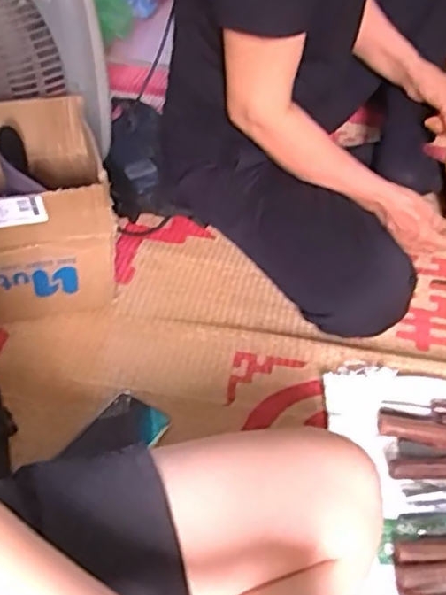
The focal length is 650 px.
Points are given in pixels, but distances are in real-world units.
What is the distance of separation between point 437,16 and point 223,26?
70.0cm

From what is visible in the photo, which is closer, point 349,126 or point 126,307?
point 126,307

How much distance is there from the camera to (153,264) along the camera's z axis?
0.97 metres

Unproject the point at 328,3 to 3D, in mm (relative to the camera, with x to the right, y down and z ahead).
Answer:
(139, -387, 846)

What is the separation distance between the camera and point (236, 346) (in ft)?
2.81

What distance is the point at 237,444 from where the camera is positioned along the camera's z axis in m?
0.56

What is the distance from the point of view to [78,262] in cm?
81.2

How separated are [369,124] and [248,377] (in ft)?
2.14

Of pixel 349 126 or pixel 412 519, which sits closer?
pixel 412 519

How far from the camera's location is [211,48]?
86.5 centimetres

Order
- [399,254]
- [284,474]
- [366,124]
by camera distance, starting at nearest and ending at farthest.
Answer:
[284,474] → [399,254] → [366,124]

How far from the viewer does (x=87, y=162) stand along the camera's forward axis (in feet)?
2.87

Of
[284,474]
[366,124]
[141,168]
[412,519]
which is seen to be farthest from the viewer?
[366,124]

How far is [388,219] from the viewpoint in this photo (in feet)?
3.04

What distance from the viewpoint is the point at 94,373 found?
2.693 ft

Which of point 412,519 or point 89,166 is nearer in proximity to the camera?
point 412,519

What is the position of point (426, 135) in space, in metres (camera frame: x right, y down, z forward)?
(0.330, -0.264, 1.058)

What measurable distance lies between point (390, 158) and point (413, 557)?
2.230 ft

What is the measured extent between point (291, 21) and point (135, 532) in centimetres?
58.9

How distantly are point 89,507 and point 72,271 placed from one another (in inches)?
15.46

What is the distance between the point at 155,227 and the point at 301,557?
2.023 feet

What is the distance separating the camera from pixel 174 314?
35.02 inches

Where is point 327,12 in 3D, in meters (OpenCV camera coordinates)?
(0.139, -0.377, 0.853)
